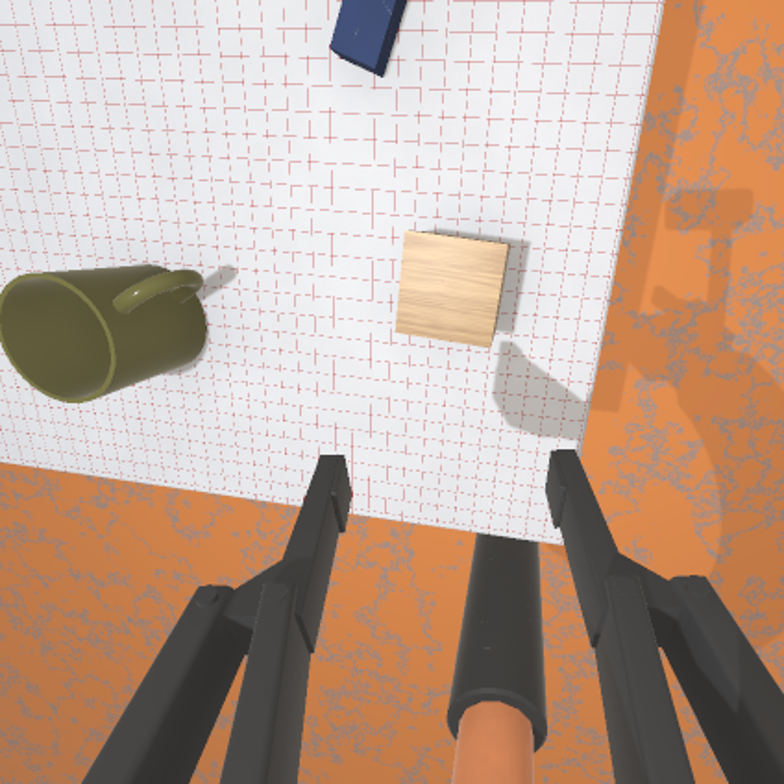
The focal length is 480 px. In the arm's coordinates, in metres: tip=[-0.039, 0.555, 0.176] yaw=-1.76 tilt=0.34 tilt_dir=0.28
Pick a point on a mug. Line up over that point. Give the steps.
Mug: pixel (76, 341)
Going straight down, the gripper lands at: (490, 340)
Gap right in the picture ≈ -0.285 m
Gap up in the picture ≈ 0.005 m
Picture right, in the arm's axes = (cos(yaw), sin(yaw)) = (cos(-1.76), sin(-1.76)) = (-0.188, -0.982)
Picture up, in the arm's axes = (-sin(yaw), cos(yaw)) = (0.982, -0.188)
Move = gap right * picture right + gap up * picture up = -0.285 * (-0.188, -0.982) + 0.005 * (0.982, -0.188) = (0.058, 0.279) m
New position = tip + move = (-0.039, 0.555) + (0.058, 0.279) = (0.019, 0.834) m
Distance to move = sqrt(0.058^2 + 0.279^2) = 0.285 m
Lined up already (within 0.02 m)? 0.285 >= 0.02, so no
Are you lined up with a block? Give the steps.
Block: pixel (452, 287)
Going straight down, the gripper lands at: (490, 340)
Gap right in the picture ≈ -0.018 m
Gap up in the picture ≈ 0.040 m
Picture right, in the arm's axes = (cos(yaw), sin(yaw)) = (cos(-1.76), sin(-1.76)) = (-0.188, -0.982)
Picture up, in the arm's axes = (-sin(yaw), cos(yaw)) = (0.982, -0.188)
Move = gap right * picture right + gap up * picture up = -0.018 * (-0.188, -0.982) + 0.040 * (0.982, -0.188) = (0.043, 0.010) m
New position = tip + move = (-0.039, 0.555) + (0.043, 0.010) = (0.004, 0.565) m
Distance to move = sqrt(0.043^2 + 0.010^2) = 0.044 m
Lined up (within 0.02 m)? 0.044 >= 0.02, so no
